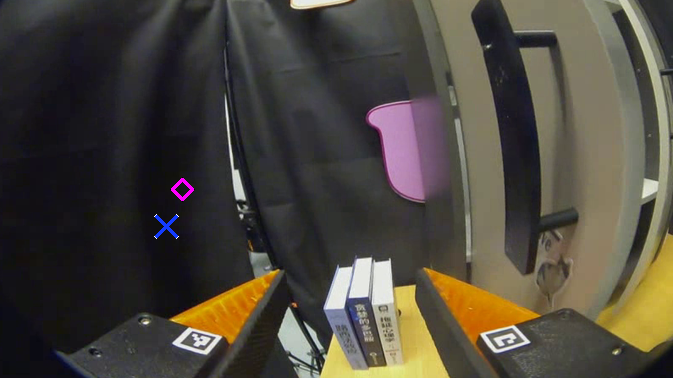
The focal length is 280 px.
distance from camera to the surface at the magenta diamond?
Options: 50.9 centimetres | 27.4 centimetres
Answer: 50.9 centimetres
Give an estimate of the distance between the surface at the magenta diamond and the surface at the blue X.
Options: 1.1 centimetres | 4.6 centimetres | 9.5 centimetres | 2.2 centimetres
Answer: 9.5 centimetres
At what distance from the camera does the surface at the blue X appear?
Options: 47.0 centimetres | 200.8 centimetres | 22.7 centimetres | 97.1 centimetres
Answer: 47.0 centimetres
